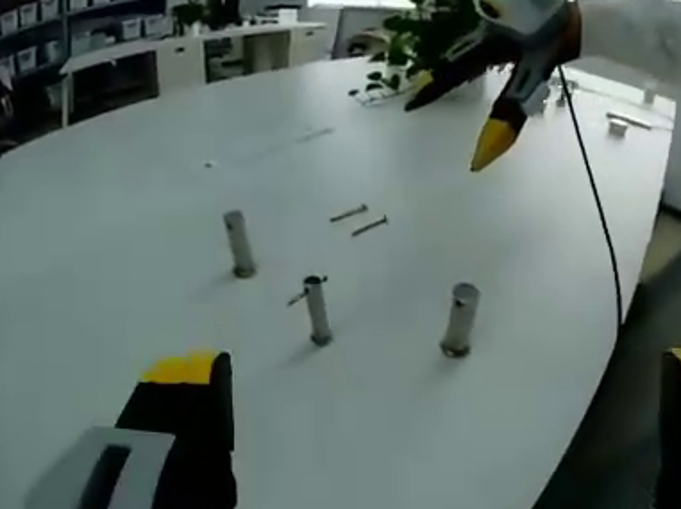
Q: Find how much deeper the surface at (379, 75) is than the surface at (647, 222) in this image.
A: The surface at (379, 75) sits 405 millimetres further back.
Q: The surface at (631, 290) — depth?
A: Roughly 319 millimetres.
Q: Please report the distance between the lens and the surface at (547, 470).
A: About 200 millimetres.
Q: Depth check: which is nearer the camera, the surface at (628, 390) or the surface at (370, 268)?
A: The surface at (628, 390) is nearer.
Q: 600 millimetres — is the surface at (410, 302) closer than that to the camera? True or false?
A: true
